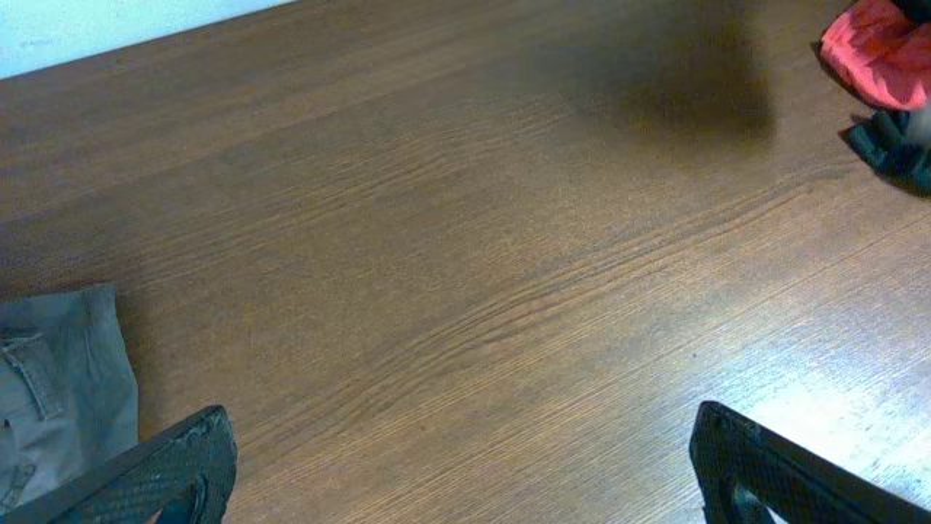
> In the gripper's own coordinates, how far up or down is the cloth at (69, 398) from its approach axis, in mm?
Move 138 millimeters down.
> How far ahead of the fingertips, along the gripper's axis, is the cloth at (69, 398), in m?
The cloth at (69, 398) is 0.16 meters ahead.
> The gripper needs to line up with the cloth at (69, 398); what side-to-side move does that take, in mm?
From here, 255 millimeters to the left.
